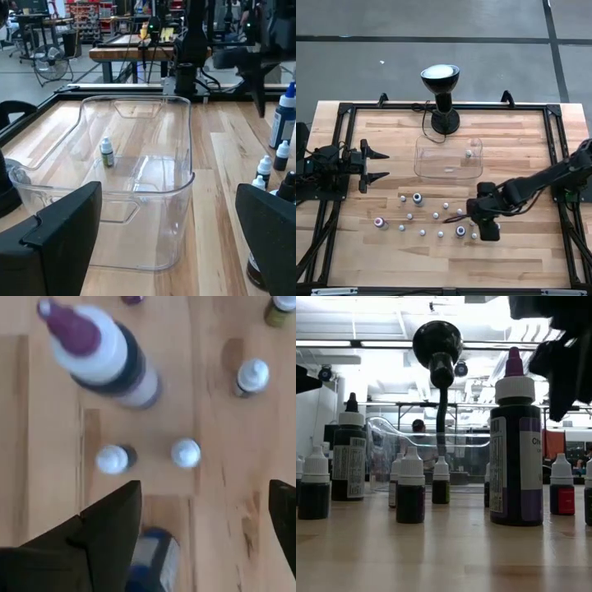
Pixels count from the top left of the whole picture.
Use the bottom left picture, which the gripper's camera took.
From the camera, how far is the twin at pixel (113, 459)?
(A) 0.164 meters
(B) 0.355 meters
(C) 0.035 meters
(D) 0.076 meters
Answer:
A
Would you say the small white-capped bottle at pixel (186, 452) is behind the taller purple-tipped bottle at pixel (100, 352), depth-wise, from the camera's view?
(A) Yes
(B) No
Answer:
A
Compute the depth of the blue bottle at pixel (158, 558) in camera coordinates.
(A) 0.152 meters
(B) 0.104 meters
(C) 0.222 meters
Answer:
A
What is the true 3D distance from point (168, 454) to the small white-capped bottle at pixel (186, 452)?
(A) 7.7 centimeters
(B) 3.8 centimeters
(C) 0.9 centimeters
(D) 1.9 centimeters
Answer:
B
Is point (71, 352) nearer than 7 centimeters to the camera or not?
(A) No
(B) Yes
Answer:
A
